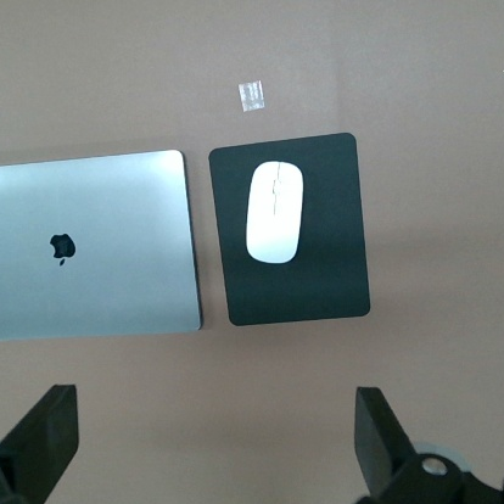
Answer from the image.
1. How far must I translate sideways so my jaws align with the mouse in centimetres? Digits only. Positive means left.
-4.2
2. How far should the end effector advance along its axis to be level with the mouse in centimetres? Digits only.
35.0
